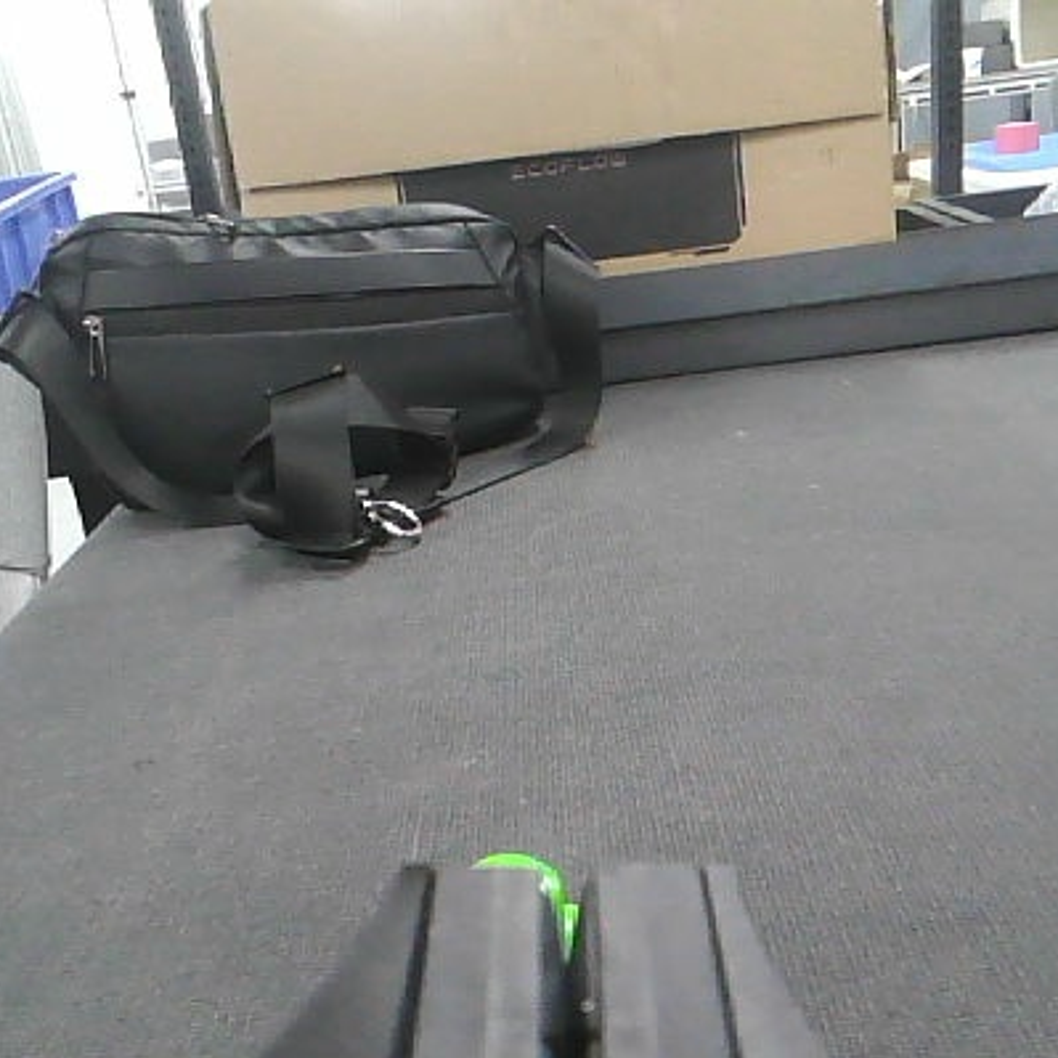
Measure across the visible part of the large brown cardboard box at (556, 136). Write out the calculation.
Actual size ≈ 45.0 cm
Edges: (229, 136), (889, 136)
Size in pixels = 889 - 229 = 660 px
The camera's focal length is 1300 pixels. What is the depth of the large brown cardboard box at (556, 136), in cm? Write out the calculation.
Depth = focal length × actual size / size in pixels = 1300 × 45.0 / 660 = 88.6 cm
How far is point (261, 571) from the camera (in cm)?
66.7
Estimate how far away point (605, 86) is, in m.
0.874
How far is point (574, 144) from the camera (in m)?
0.884
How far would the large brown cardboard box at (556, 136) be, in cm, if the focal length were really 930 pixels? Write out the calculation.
Depth = focal length × actual size / size in pixels = 930 × 45.0 / 660 = 63.4 cm
